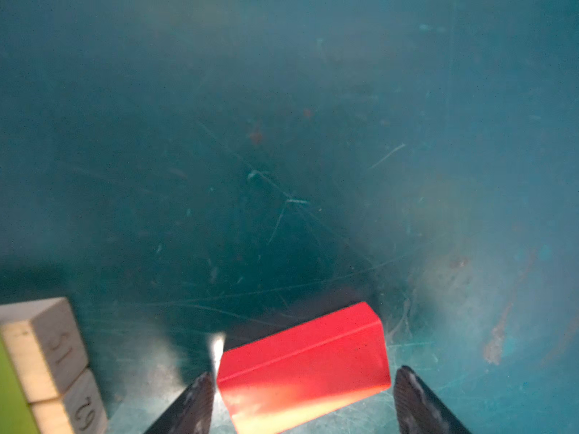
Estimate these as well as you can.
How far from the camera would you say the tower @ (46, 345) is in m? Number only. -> 0.074
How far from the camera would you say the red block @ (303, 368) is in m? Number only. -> 0.079
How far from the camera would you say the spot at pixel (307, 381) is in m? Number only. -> 0.080
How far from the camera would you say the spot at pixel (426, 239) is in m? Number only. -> 0.095
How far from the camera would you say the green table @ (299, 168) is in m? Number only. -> 0.086
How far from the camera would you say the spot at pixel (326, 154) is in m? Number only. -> 0.086
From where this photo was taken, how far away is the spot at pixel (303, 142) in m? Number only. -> 0.084
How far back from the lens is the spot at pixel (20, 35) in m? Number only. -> 0.072
